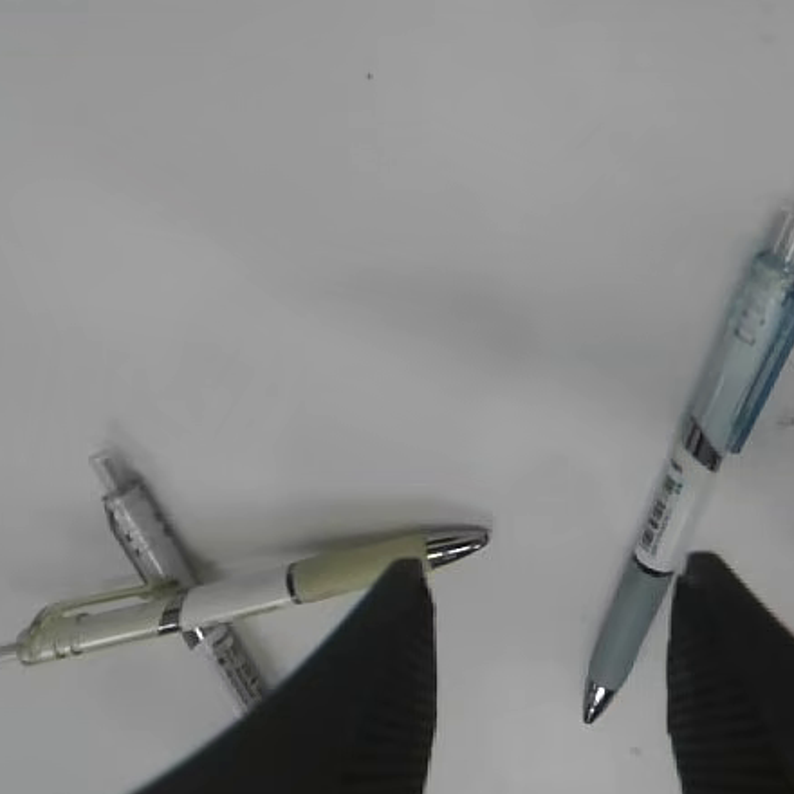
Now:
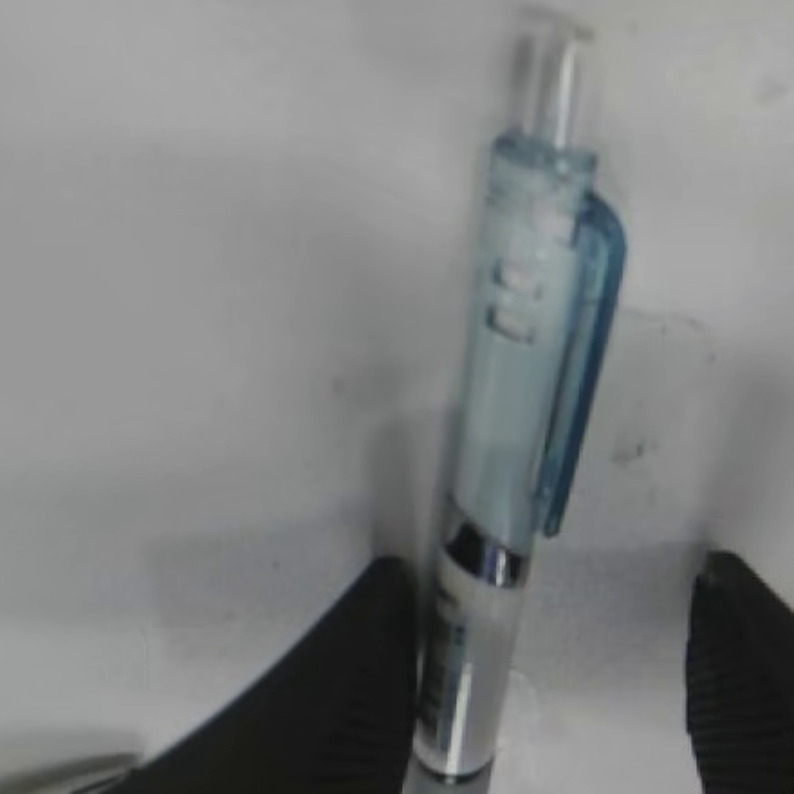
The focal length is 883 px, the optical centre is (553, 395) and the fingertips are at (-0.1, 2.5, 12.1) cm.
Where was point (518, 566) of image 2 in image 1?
[716, 460]
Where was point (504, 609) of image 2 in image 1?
[706, 480]
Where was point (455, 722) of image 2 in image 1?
[663, 539]
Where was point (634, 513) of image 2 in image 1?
[780, 450]
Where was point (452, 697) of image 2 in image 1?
[665, 523]
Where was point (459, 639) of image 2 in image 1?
[678, 491]
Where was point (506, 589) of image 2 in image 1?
[708, 470]
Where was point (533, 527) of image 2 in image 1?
[727, 445]
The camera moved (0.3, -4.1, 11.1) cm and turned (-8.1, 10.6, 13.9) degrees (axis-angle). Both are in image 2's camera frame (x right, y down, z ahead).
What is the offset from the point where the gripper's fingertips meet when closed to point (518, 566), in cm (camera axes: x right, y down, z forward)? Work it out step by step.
Same point in image 1: (716, 460)
Lens distortion: small
With the camera's turn undone = (716, 460) rotated by (8.1, -10.6, -13.9) degrees = (548, 315)
Disparity in y = 315 − 566 = -251 px
Pixels from centre = 315 − 395 = -80 px
Depth = (focal length × move down − pixels from centre × move ahead) ÷ disparity = (883 × (-4.1) − (-80) × 11.1) ÷ (-251) = (-3620.3 − (-888)) ÷ (-251) = -2732.3 ÷ (-251) = 10.9 cm
Right of the camera = (x − centre x) × depth ÷ focal length = (518 − 553) × 10.9 ÷ 883 = -0.4 cm
Down from the camera = (y − centre y) × depth ÷ focal length = (566 − 395) × 10.9 ÷ 883 = 2.1 cm
Offset = (right, down, depth) − fingertips = (-0.4, 2.1, 10.9) − (-0.1, 2.5, 12.1) = (-0.3, -0.4, -1.2) cm
Between the fingers? yes
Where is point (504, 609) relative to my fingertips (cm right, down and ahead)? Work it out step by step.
Same point in image 1: (706, 480)
Lens distortion: small
With the camera's turn undone = (706, 480) rotated by (8.1, -10.6, -13.9) degrees = (543, 336)
Disparity in y = 336 − 609 = -273 px
Pixels from centre = 336 − 395 = -59 px
Depth = (focal length × move down − pixels from centre × move ahead) ÷ disparity = (883 × (-4.1) − (-59) × 11.1) ÷ (-273) = (-3620.3 − (-654.9)) ÷ (-273) = -2965.4 ÷ (-273) = 10.9 cm
Right of the camera = (x − centre x) × depth ÷ focal length = (504 − 553) × 10.9 ÷ 883 = -0.6 cm
Down from the camera = (y − centre y) × depth ÷ focal length = (609 − 395) × 10.9 ÷ 883 = 2.6 cm
Offset = (right, down, depth) − fingertips = (-0.6, 2.6, 10.9) − (-0.1, 2.5, 12.1) = (-0.5, 0.1, -1.2) cm
Between the fingers? yes
